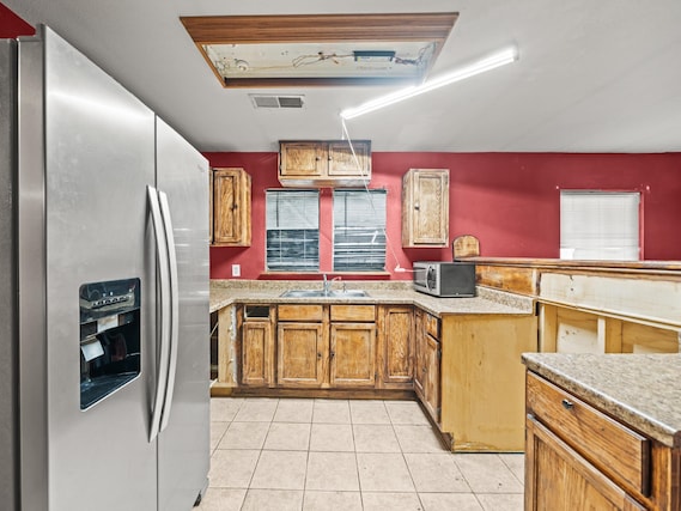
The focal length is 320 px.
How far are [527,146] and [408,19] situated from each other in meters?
2.58

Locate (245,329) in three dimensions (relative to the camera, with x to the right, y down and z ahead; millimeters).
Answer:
(-872, 683, 2976)

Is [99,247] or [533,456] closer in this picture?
[99,247]

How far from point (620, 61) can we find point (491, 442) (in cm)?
256

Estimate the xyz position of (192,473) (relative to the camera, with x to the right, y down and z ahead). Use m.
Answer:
(-0.68, 1.00, 1.48)

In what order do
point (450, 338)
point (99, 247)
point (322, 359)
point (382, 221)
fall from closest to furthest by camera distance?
point (99, 247) < point (450, 338) < point (322, 359) < point (382, 221)

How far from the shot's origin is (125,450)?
0.98 meters

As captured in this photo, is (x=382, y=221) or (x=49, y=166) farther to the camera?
(x=382, y=221)

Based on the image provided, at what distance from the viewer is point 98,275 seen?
0.85 m

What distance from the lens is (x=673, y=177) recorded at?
3.74m

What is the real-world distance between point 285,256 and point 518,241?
8.81 feet

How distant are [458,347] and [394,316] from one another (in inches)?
32.1

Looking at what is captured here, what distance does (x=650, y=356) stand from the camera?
1173 mm

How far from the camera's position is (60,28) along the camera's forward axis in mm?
1667

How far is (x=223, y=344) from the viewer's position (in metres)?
2.89

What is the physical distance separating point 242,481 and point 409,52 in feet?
8.94

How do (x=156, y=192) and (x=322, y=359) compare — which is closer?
(x=156, y=192)

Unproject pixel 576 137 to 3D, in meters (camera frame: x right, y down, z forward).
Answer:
(2.36, -1.19, 3.29)

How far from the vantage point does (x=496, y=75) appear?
2.17m

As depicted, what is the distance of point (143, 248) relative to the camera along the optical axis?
1.04 metres

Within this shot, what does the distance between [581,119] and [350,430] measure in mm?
3258

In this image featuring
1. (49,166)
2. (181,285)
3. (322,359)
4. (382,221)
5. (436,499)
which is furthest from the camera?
(382,221)

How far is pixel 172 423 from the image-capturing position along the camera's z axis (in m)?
1.29
